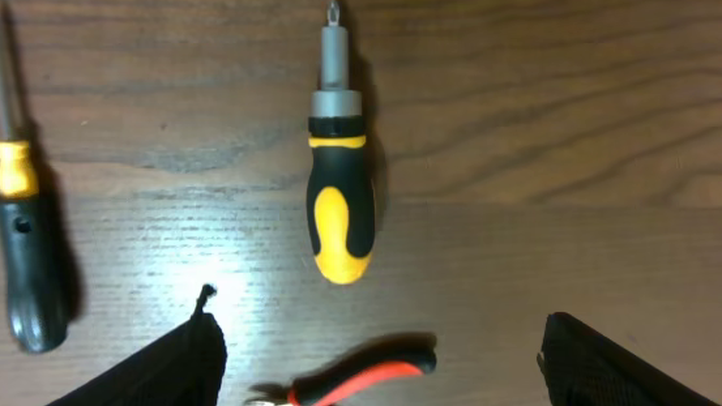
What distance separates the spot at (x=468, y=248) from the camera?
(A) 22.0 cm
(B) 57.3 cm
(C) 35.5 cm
(A)
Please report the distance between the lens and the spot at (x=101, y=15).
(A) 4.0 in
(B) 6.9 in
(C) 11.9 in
(B)
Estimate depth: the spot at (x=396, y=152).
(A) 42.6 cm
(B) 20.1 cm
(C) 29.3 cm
(B)
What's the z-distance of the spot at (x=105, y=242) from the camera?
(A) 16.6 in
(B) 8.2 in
(B)
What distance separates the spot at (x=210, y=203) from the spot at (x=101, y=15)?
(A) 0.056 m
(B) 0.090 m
(B)
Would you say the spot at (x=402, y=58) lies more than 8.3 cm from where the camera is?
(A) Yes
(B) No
(A)
